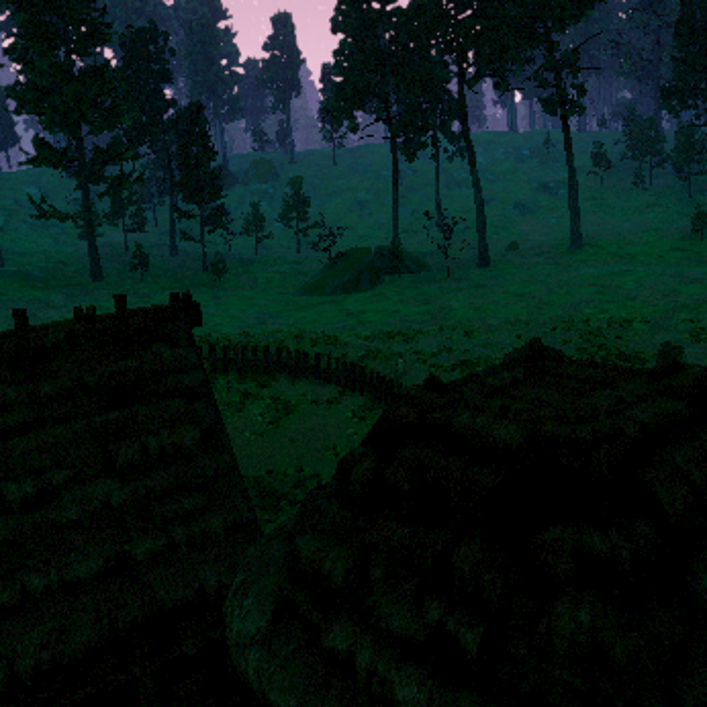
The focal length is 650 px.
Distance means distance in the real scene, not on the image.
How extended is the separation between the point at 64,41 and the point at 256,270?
26604 millimetres

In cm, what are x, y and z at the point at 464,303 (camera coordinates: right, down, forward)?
(779, -353, 4466)

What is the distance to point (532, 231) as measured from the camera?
70.6 metres

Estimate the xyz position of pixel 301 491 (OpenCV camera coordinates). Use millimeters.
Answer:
(-1649, 4602, 24195)

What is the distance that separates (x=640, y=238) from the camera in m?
59.9

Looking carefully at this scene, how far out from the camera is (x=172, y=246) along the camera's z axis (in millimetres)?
73249

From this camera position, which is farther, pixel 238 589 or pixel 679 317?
pixel 679 317

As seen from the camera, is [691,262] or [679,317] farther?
[691,262]

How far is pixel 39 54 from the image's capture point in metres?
55.1

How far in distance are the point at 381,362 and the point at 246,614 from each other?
21.8 meters

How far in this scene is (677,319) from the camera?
34858 mm

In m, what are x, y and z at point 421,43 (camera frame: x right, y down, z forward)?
(6.32, -28.88, 57.10)

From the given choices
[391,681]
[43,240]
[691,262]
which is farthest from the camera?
[43,240]

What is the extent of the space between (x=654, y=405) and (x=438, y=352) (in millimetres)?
26309

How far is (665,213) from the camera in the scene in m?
67.4

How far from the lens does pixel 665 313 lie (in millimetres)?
36076

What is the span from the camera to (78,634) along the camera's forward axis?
12.3 m

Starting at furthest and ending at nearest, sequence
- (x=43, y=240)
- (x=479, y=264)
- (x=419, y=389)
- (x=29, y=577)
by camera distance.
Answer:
1. (x=43, y=240)
2. (x=479, y=264)
3. (x=29, y=577)
4. (x=419, y=389)

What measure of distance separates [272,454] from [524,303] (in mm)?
22673

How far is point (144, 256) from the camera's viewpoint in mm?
63132

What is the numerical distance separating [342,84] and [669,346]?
49.0m

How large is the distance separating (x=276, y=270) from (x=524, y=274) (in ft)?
83.8

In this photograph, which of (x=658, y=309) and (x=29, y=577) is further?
(x=658, y=309)
